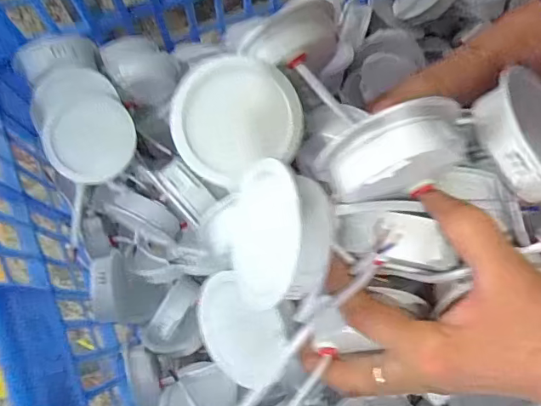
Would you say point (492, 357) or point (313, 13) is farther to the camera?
point (313, 13)

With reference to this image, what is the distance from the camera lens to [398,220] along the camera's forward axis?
0.239 metres

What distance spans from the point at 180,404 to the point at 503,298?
32.6 centimetres

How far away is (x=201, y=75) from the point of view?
262 mm

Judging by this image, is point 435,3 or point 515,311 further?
point 435,3

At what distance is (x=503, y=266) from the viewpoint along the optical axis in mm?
218

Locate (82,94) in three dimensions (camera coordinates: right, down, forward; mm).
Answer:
(-154, -89, 386)

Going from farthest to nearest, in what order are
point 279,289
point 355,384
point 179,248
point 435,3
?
point 435,3, point 179,248, point 355,384, point 279,289

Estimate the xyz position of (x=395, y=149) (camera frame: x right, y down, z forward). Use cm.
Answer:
(5.4, -2.3, 20.7)

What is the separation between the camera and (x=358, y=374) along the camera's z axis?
263 mm

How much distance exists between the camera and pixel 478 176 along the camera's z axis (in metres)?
0.252

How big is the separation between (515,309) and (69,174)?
1.072ft

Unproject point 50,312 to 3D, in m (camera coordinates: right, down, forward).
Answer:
(-0.164, 0.082, 0.354)

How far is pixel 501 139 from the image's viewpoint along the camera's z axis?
22.5 centimetres

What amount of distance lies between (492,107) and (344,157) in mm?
81

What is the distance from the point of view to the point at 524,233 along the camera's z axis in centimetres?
26.7

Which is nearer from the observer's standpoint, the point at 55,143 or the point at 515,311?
the point at 515,311

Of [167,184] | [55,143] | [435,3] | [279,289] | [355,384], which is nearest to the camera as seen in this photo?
[279,289]

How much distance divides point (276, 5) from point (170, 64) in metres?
0.140

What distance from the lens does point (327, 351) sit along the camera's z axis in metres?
0.271

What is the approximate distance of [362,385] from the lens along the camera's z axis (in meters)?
0.261

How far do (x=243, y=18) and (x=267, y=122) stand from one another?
0.893 ft

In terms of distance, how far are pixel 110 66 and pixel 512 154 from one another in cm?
34.2
